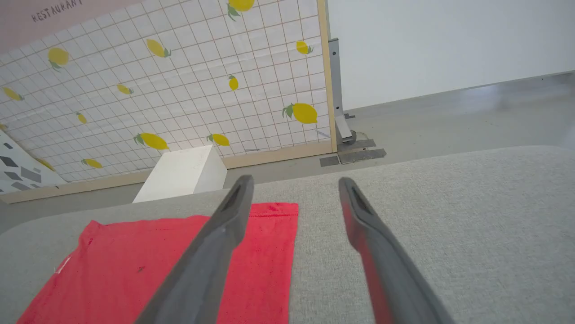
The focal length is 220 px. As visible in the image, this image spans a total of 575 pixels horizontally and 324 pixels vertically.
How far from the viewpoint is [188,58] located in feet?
2.177

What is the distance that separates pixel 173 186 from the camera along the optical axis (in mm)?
738

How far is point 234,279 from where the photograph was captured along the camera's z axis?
234 mm

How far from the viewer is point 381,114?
3.291 ft

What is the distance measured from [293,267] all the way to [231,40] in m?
0.632

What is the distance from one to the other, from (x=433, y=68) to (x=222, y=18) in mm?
800

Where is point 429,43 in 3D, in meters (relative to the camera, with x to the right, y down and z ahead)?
(0.525, -0.434, 0.798)

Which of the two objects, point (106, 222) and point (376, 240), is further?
point (106, 222)

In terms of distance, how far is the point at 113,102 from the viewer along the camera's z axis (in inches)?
29.68

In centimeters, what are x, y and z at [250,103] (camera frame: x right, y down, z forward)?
(-12.7, -20.0, 76.3)

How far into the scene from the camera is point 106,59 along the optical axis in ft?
2.162

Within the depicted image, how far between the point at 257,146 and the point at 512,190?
0.753 metres

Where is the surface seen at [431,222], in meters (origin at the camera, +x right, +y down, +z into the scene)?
(0.159, 0.068, 0.242)

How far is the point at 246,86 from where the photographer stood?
0.723 meters

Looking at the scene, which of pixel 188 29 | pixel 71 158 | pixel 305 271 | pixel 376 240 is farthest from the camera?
pixel 71 158

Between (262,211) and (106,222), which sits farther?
(106,222)

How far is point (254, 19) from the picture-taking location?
1.959 feet

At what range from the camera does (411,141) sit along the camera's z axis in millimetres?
862

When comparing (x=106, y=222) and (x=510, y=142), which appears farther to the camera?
(x=510, y=142)

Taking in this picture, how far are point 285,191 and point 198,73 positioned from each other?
56.3cm

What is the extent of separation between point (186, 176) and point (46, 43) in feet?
1.877

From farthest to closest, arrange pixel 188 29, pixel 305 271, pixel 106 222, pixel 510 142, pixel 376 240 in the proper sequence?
pixel 510 142
pixel 188 29
pixel 106 222
pixel 305 271
pixel 376 240

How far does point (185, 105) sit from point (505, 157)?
0.830 m
